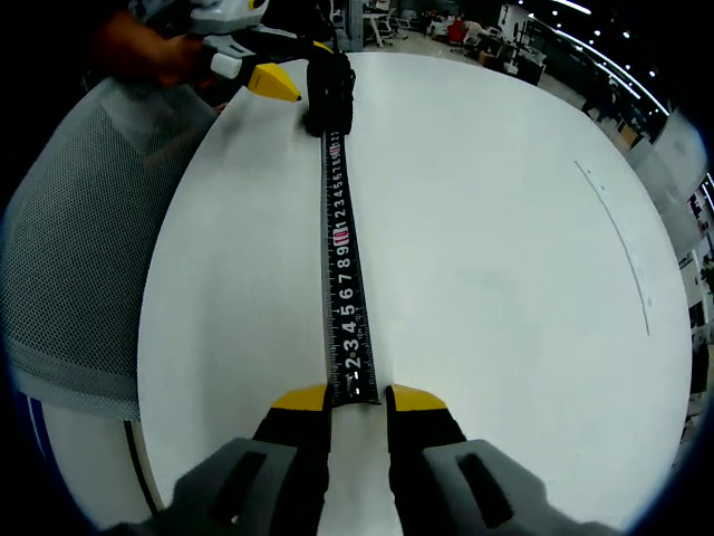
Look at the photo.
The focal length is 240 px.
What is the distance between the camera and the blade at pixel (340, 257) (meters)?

0.150

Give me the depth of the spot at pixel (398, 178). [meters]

0.190

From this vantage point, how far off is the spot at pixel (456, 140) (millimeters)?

219

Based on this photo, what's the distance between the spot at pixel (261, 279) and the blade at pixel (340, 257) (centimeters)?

5.8

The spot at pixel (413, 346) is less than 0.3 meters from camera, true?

Yes.

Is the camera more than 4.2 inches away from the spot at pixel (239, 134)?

Yes.

